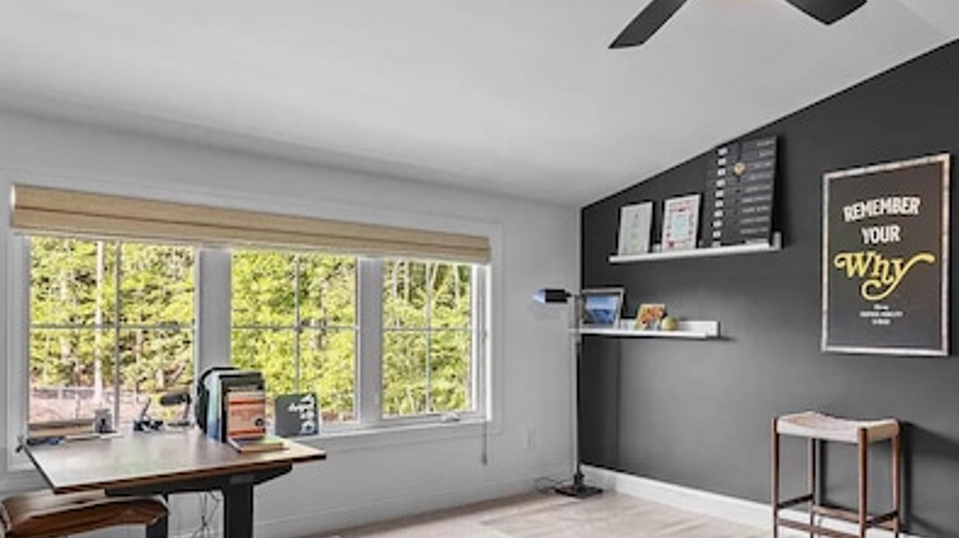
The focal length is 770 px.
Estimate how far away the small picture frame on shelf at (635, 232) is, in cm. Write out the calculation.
Endpoints: (636, 202), (633, 256)
True span ≈ 36.8 cm
Span in pixels = √((636 - 633)² + (256 - 202)²) = 54 px
Depth = focal length × true span / span in pixels = 770 × 36.8 / 54 = 524.7 cm
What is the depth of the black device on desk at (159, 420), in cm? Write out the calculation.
Endpoints: (134, 418), (191, 408)
True span ≈ 28.2 cm
Span in pixels = √((191 - 134)² + (418 - 408)²) = 58 px
Depth = focal length × true span / span in pixels = 770 × 28.2 / 58 = 374.4 cm
